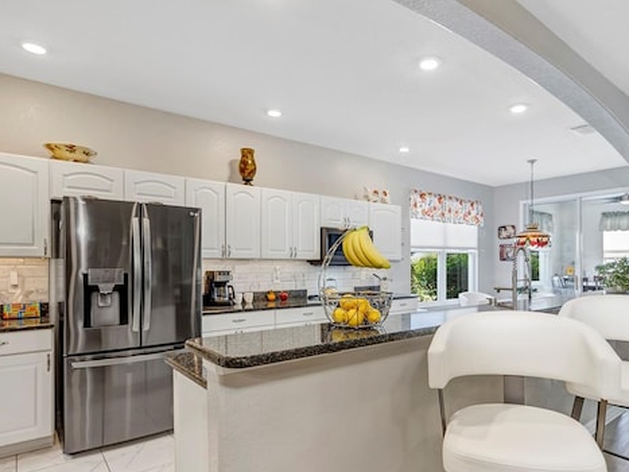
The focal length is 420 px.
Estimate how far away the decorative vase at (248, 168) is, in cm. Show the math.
Edge pixels: (247, 147), (247, 184)
True size ≈ 37.4 cm
Apparent size = 184 - 147 = 37 px
Distance from the camera = focal length * true size / apparent size = 420 * 37.4 / 37 = 424.5 cm
